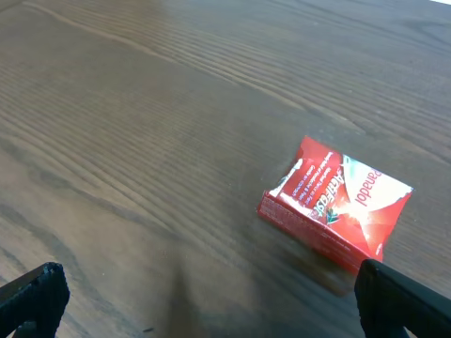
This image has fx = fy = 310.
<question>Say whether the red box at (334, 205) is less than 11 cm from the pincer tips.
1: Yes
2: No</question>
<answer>2: No</answer>
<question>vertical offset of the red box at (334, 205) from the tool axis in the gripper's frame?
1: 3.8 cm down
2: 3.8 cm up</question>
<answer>1: 3.8 cm down</answer>
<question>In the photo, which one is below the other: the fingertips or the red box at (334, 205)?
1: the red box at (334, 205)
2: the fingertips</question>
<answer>2: the fingertips</answer>
